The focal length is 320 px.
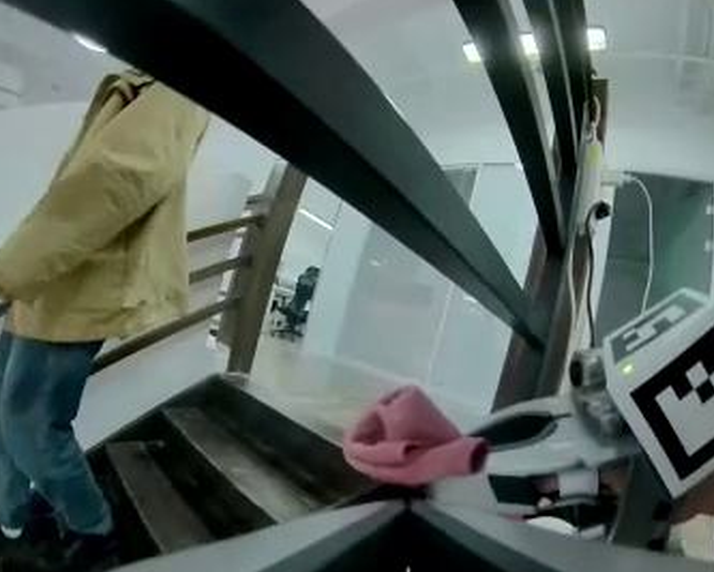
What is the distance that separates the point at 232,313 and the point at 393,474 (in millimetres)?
1359

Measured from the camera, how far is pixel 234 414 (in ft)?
3.811

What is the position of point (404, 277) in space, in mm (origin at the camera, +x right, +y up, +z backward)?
(451, 89, -3119)

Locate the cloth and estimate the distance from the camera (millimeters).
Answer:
[408,431], 172 millimeters

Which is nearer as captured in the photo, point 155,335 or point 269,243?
point 155,335

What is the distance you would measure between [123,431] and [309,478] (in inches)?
28.95

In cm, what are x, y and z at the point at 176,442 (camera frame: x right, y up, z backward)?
(-65.3, -52.0, -99.5)

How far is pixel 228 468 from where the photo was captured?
0.833m

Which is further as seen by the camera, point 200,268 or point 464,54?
point 464,54

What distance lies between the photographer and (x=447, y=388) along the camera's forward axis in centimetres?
249.3

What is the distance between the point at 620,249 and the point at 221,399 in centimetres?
283.5

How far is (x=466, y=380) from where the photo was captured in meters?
2.424

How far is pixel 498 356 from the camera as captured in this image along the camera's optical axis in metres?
2.337

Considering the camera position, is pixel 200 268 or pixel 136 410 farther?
pixel 200 268

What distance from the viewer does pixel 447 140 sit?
10.772 feet

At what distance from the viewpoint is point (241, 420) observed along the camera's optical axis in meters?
1.130

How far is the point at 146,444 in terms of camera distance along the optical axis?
1.030m

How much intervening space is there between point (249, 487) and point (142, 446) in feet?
1.828
